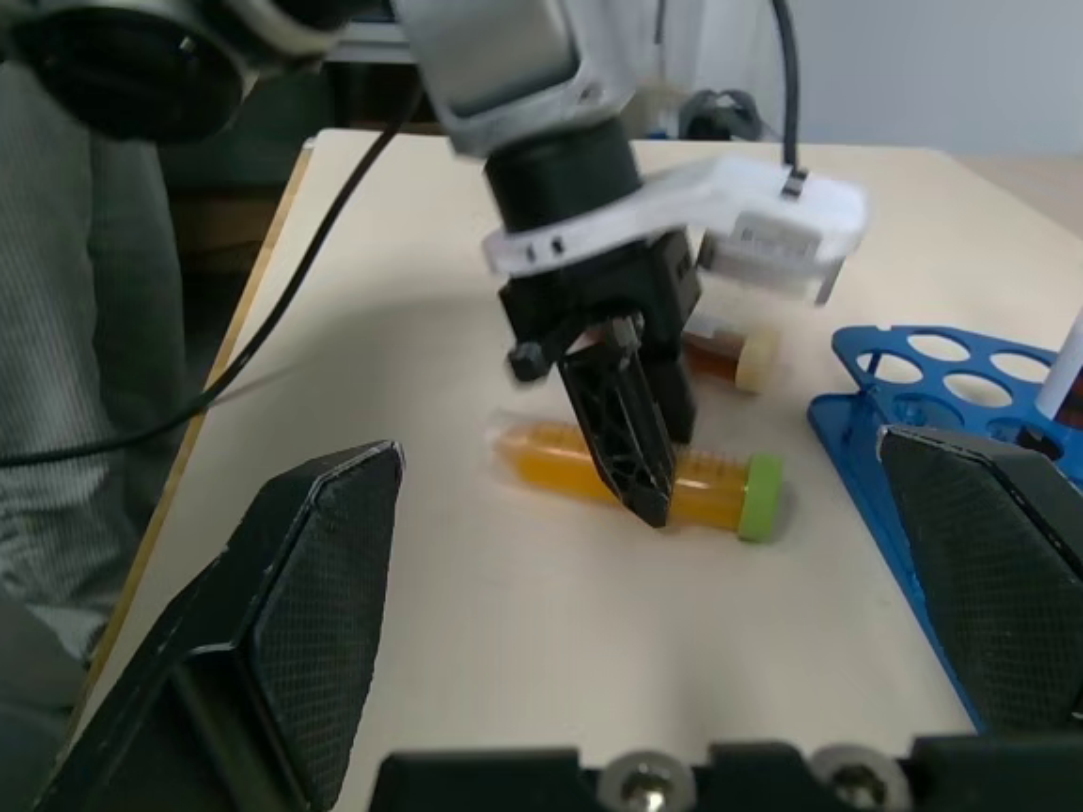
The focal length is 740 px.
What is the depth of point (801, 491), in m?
0.296
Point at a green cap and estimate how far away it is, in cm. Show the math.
Position in the image: (764, 484)
Opposite edges: (754, 540), (769, 454)
Size in pixels = sqrt((769 - 754)^2 + (540 - 454)^2) = 87 px
Actual size: about 3.1 cm
Depth = focal length * actual size / size in pixels = 740 * 3.1 / 87 = 26.4 cm
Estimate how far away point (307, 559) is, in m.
0.070
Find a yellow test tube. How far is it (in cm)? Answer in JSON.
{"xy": [722, 493], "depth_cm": 26.6}
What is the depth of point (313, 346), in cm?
34.3
